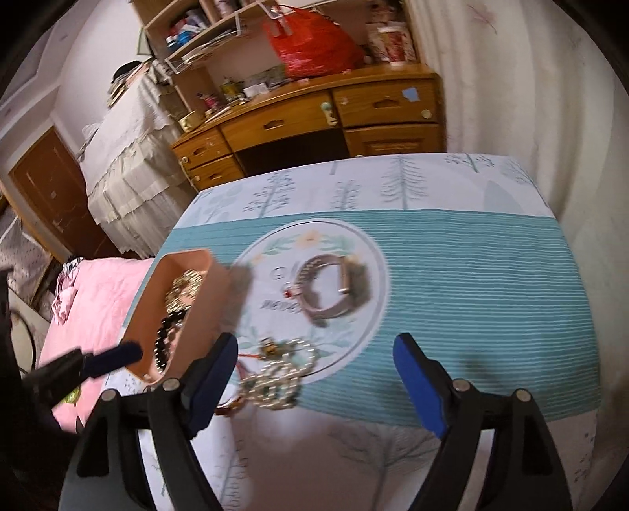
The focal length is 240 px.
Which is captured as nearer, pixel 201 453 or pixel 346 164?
pixel 201 453

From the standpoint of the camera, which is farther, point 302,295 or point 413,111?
point 413,111

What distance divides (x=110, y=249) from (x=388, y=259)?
3262mm

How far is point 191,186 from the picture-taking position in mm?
1172

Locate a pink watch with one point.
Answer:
(334, 286)

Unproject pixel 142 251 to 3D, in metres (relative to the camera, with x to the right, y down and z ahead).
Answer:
(-1.483, -0.168, 1.669)

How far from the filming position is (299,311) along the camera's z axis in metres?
0.23

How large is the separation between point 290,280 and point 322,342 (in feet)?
0.27

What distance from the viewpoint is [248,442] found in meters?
0.17

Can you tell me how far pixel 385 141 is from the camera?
28.55 inches

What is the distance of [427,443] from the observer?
0.426 ft

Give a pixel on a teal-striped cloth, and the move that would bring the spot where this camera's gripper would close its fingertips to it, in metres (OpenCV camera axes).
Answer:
[471,275], offset (0.148, -0.032, 0.066)

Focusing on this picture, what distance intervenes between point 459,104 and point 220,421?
0.72 m

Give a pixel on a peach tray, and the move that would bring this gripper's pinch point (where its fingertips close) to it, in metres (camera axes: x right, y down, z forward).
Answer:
[205,310], offset (-0.121, 0.006, 0.110)

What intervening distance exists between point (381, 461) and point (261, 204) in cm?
37.4

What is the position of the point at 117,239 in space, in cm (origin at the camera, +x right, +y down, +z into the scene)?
(-190.0, -30.2, 171.6)

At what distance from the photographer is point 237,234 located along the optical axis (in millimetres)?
347

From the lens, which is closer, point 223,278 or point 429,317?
point 429,317

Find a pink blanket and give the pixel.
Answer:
[91,307]

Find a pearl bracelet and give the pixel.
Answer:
[279, 373]

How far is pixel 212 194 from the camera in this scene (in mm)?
470

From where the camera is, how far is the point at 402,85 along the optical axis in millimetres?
537
